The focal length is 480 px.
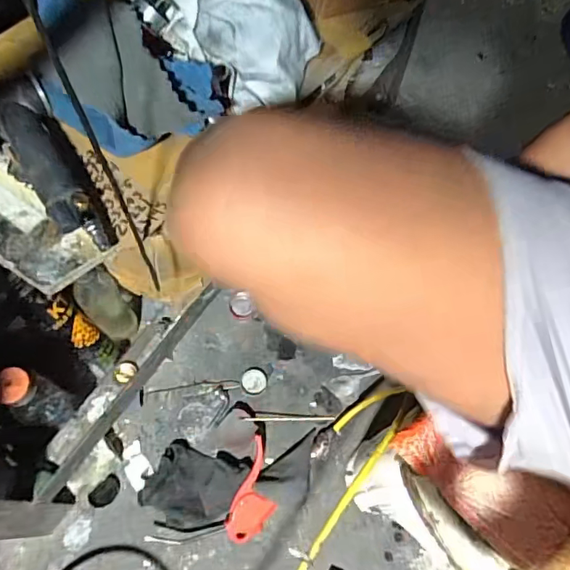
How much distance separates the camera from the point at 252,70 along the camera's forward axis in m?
0.470

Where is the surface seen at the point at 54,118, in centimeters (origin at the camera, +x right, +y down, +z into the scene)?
(-21.6, -15.6, 44.7)

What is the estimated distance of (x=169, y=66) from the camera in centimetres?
42.5

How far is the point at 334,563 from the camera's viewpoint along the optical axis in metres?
0.622

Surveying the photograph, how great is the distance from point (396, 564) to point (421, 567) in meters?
0.033

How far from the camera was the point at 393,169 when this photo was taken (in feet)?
0.880

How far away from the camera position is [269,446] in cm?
70.5

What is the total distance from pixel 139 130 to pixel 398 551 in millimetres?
601

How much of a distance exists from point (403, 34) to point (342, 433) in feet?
2.074

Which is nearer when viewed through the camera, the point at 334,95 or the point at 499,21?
the point at 334,95

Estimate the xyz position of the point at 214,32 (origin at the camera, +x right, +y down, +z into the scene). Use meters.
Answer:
(-0.067, -0.241, 0.456)

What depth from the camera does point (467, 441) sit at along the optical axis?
39.0 centimetres

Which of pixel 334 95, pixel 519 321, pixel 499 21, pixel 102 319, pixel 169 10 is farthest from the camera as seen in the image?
pixel 499 21

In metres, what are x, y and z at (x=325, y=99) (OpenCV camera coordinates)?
(0.049, -0.224, 0.578)

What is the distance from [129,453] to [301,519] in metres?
0.256

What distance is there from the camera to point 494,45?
1.000 m

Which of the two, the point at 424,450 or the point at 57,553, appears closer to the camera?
the point at 424,450

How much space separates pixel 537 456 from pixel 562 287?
13.7 centimetres

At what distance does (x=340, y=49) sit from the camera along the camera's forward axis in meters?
0.560

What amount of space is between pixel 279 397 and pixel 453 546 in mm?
320

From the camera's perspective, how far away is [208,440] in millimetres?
687

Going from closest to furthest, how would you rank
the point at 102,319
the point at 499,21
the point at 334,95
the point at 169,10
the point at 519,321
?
the point at 519,321
the point at 169,10
the point at 334,95
the point at 102,319
the point at 499,21

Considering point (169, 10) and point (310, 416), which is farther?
point (310, 416)
